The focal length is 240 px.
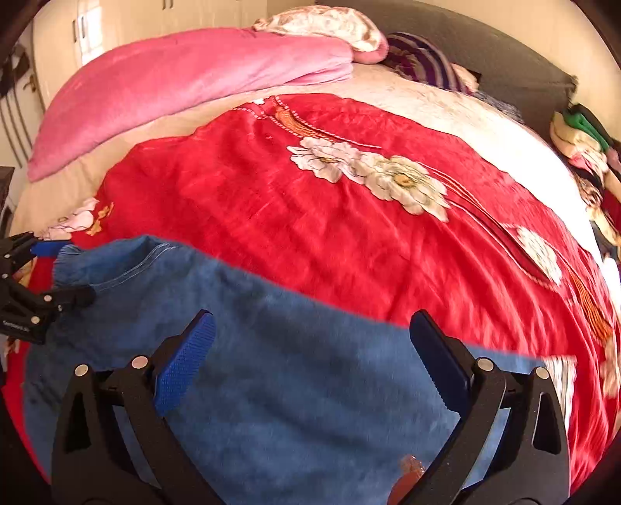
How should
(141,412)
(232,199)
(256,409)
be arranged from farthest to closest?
(232,199), (256,409), (141,412)

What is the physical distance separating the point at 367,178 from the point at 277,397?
0.23m

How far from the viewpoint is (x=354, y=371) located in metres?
0.12

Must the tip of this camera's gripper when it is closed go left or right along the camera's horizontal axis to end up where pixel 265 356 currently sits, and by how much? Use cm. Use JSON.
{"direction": "left", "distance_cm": 2.7}

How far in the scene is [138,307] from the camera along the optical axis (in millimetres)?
127

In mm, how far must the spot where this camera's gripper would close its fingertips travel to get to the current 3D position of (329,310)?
20

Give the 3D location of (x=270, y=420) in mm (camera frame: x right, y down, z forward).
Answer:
(-22, 96, 106)

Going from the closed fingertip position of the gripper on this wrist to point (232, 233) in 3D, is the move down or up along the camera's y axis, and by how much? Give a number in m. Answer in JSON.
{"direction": "up", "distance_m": 0.048}

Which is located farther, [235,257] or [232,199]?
[232,199]

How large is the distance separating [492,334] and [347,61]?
2.781ft

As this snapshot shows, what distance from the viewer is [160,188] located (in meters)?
0.21

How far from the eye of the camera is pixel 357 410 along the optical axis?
0.360ft

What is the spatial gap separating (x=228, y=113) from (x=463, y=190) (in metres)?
0.38

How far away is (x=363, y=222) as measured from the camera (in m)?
0.21

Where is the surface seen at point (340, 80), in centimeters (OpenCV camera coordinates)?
(10.1, -55.1, 64.9)

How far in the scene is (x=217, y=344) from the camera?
0.13 m

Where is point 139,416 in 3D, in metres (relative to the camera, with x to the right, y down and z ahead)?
(-0.045, 0.044, 0.038)

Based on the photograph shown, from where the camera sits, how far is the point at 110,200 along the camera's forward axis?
21.2 cm

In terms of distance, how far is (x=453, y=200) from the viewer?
0.825 ft

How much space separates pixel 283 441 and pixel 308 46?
820mm

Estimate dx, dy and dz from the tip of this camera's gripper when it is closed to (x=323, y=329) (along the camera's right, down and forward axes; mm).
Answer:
(7, 12, 7)

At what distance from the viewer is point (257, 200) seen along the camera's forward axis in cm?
20.8

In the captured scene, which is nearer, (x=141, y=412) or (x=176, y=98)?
(x=141, y=412)

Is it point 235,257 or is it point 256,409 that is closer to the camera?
point 256,409

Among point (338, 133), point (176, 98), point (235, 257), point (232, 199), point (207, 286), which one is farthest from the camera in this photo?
point (176, 98)

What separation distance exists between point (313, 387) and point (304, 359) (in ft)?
0.06

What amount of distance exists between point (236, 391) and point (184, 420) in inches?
1.54
